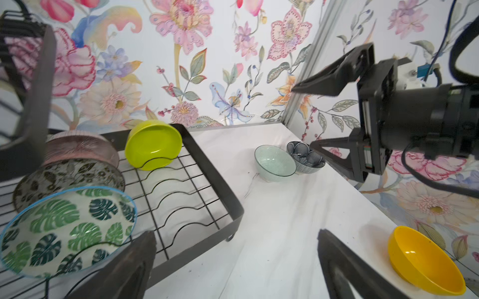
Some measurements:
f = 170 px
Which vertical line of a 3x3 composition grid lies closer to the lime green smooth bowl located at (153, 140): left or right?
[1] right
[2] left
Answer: 2
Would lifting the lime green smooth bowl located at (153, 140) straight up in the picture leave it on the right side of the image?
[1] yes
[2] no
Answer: 2
